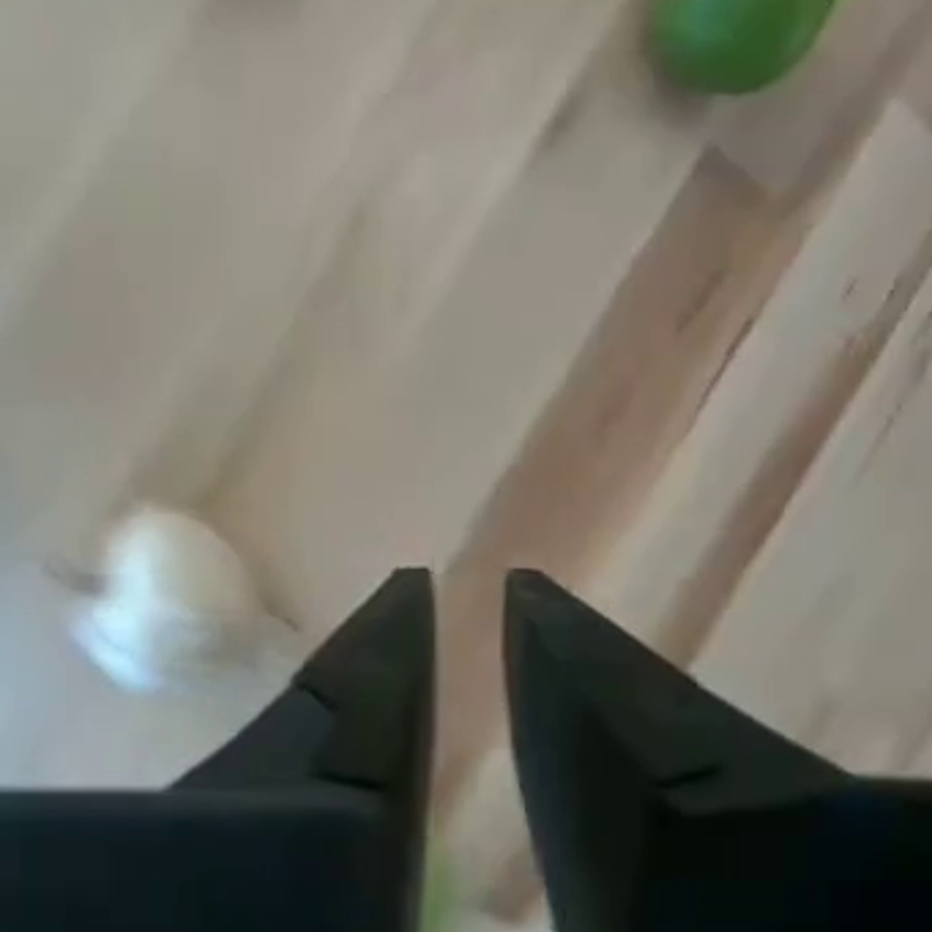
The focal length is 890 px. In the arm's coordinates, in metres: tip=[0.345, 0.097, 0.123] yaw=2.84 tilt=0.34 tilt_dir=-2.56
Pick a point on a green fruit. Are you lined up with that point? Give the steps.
Green fruit: at (739, 12)
Spot straight below the gripper: (326, 489)
Gap right in the image ≈ 0.099 m
Gap up in the image ≈ 0.121 m
Image right, in the arm's axes = (cos(yaw), sin(yaw)) = (cos(2.84), sin(2.84)) = (-0.955, 0.297)
Image up, in the arm's axes = (-sin(yaw), cos(yaw)) = (-0.297, -0.955)
Move = gap right × image right + gap up × image up = 0.099 × (-0.955, 0.297) + 0.121 × (-0.297, -0.955) = (-0.130, -0.086) m
New position = tip + move = (0.345, 0.097) + (-0.130, -0.086) = (0.215, 0.011) m
Distance to move = √((-0.130)² + (-0.086)²) = 0.156 m
Lined up (within 0.02 m)? 0.156 ≥ 0.02, so no
